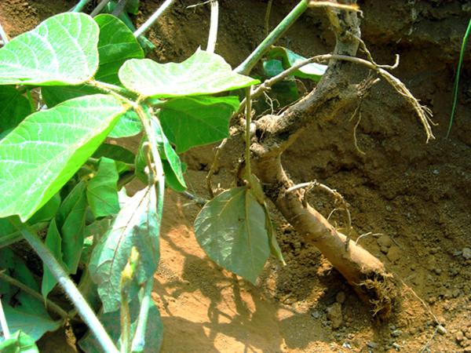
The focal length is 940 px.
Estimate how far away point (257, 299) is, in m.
1.169
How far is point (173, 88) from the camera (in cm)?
81.1
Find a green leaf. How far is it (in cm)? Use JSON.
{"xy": [182, 76], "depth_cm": 83.4}
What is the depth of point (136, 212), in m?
0.803
